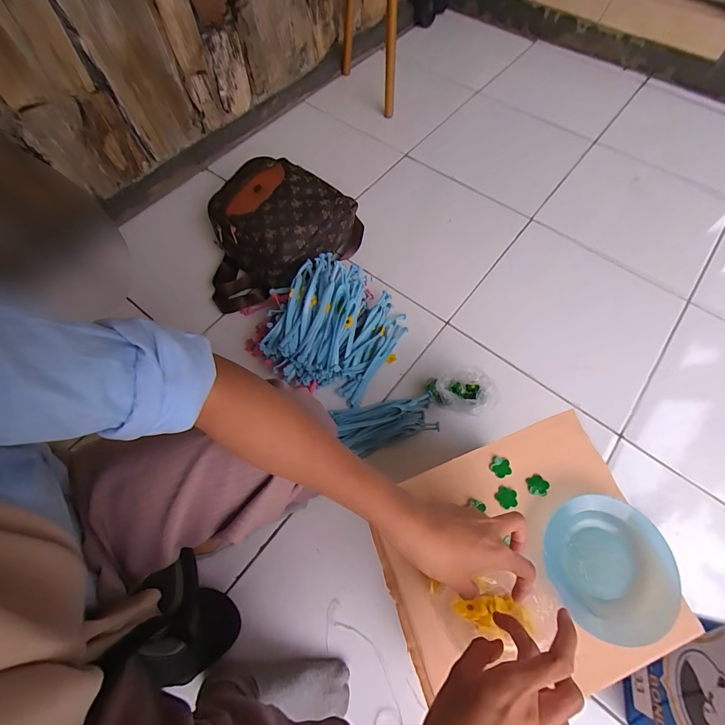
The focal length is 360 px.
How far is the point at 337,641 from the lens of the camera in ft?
1.77

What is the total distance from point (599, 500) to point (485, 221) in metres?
0.74

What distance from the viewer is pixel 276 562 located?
587 millimetres

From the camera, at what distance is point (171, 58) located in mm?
760

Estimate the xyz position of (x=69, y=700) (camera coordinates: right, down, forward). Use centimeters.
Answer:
(-14.1, 16.2, 17.2)

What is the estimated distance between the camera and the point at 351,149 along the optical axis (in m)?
1.03

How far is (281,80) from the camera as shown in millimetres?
968

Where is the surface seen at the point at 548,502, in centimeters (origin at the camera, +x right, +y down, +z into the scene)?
(20.9, 15.7, 40.4)

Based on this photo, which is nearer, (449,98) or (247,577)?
(247,577)

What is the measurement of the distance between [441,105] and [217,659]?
4.577 feet

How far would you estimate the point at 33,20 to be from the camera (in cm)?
58.6

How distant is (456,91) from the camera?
108.5cm

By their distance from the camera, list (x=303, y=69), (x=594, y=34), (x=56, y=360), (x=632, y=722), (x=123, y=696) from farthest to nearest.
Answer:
(x=594, y=34) → (x=303, y=69) → (x=632, y=722) → (x=123, y=696) → (x=56, y=360)

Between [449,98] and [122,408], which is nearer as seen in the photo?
[122,408]

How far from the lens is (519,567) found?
303 mm

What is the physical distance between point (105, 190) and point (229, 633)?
90.9cm

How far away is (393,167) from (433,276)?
1.021 feet

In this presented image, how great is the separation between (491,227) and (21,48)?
981mm

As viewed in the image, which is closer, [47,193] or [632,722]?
[632,722]

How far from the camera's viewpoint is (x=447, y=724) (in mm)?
243

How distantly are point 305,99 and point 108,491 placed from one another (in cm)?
110.5

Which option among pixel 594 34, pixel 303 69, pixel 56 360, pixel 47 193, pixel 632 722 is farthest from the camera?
pixel 594 34

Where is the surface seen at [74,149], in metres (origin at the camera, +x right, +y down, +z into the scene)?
(-0.578, -0.426, 0.720)
